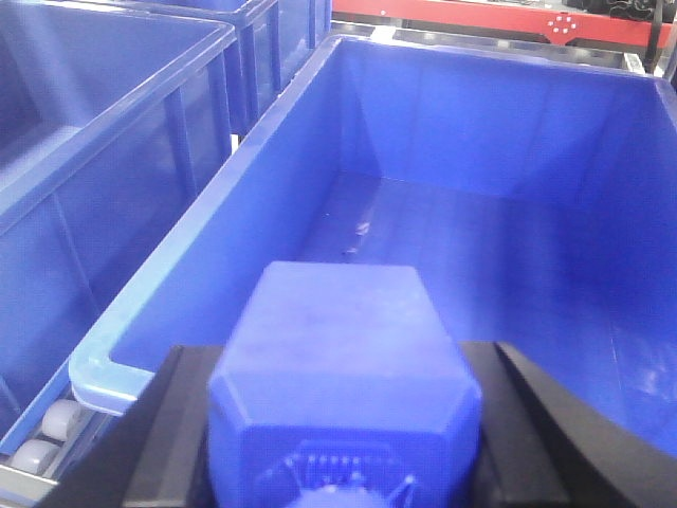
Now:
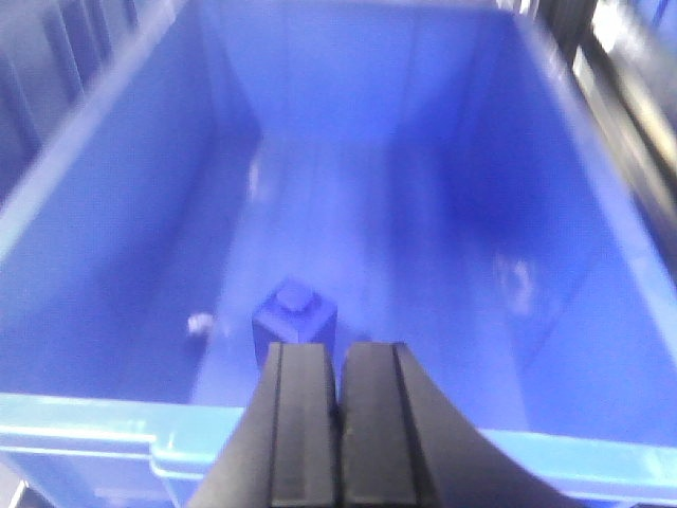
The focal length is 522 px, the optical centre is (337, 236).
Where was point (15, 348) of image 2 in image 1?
[171, 342]
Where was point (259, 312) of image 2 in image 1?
hidden
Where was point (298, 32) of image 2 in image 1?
[431, 86]
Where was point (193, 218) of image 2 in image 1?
[311, 248]
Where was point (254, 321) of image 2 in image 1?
hidden
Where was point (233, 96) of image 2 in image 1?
[359, 140]
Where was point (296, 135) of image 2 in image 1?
[413, 182]
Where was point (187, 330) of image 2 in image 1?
hidden
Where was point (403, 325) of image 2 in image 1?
hidden
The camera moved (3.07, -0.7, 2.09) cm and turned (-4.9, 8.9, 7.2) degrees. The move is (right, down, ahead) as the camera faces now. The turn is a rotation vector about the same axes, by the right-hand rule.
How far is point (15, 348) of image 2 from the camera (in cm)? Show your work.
In image 1: (171, 342)
Lens distortion: small
Without the rotation = (171, 342) rotated by (4.9, -8.9, -7.2) degrees = (93, 327)
Shift in x = 93 - 15 = 78 px
Pixels from centre = 93 - 337 = -244 px
Depth = (focal length · move right - pixels from centre · move ahead) / shift = (522 · 3.07 - (-244) · 2.09) / 78 = (1602.54 - (-509.96)) / 78 = 2112.5 / 78 = 27.1 cm
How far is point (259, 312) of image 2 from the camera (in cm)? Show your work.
In image 1: hidden, so can't triangulate
Depth ≈ 35.9 cm
